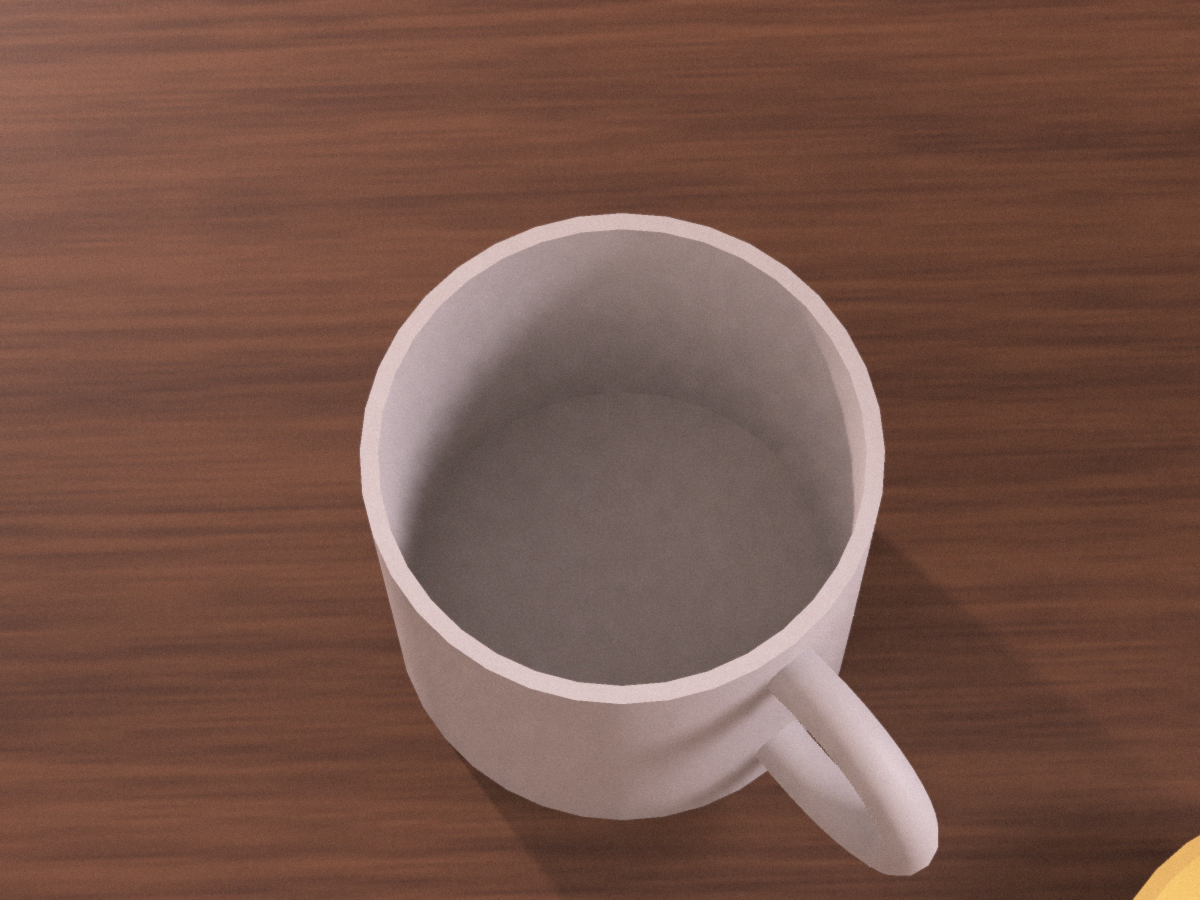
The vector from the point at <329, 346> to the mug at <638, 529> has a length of 7.3cm.
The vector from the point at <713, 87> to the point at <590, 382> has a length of 7.4cm.
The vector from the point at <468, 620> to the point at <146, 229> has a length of 10.6cm.
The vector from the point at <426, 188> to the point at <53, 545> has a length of 10.3cm.
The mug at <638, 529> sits 54.9cm from the camera.
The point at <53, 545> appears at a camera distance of 55.3cm.
